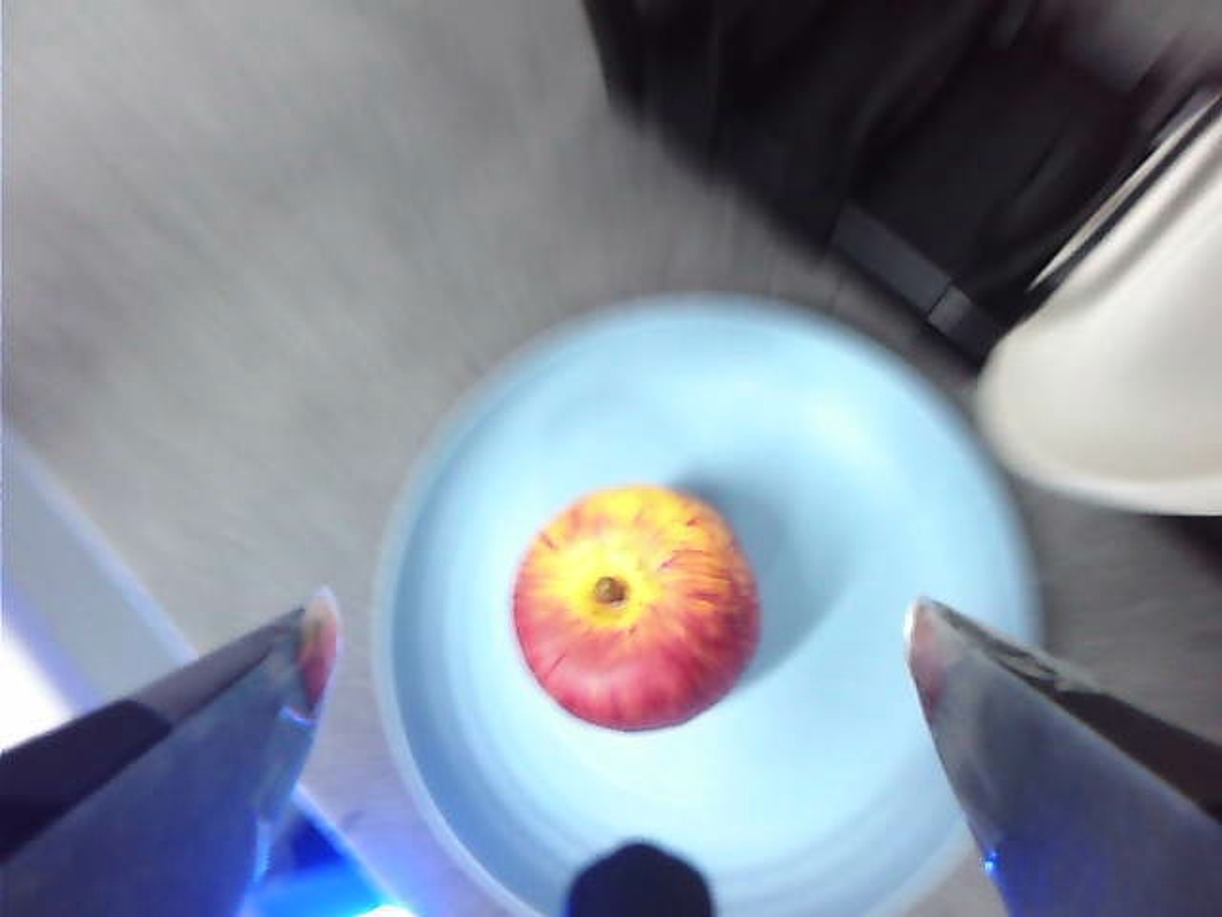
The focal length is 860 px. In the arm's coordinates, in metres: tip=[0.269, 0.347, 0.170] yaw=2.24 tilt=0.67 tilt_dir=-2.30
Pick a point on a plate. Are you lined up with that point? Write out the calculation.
Plate: at (842, 497)
Where the gripper would land if lowered straight down: (669, 655)
Error right in the picture ≈ 0.053 m
Error up in the picture ≈ 0.054 m
Picture right, in the arm's axes = (cos(yaw), sin(yaw)) = (cos(2.24), sin(2.24)) = (-0.620, 0.784)
Picture up, in the arm's axes = (-sin(yaw), cos(yaw)) = (-0.784, -0.620)
Move = error right × picture right + error up × picture up = 0.053 × (-0.620, 0.784) + 0.054 × (-0.784, -0.620) = (-0.075, 0.008) m
Target = tip + move = (0.269, 0.347) + (-0.075, 0.008) = (0.194, 0.355) m
Length of the move = √((-0.075)² + 0.008²) = 0.075 m
Lined up (within 0.02 m)? 0.075 ≥ 0.02, so no
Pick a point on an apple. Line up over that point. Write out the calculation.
Apple: at (638, 608)
Where the gripper would land if lowered straight down: (669, 655)
Error right in the picture ≈ -0.008 m
Error up in the picture ≈ 0.013 m
Picture right, in the arm's axes = (cos(yaw), sin(yaw)) = (cos(2.24), sin(2.24)) = (-0.620, 0.784)
Picture up, in the arm's axes = (-sin(yaw), cos(yaw)) = (-0.784, -0.620)
Move = error right × picture right + error up × picture up = -0.008 × (-0.620, 0.784) + 0.013 × (-0.784, -0.620) = (-0.005, -0.014) m
Target = tip + move = (0.269, 0.347) + (-0.005, -0.014) = (0.264, 0.333) m
Length of the move = √((-0.005)² + (-0.014)²) = 0.015 m
Lined up already (within 0.02 m)? 0.015 < 0.02, so yes
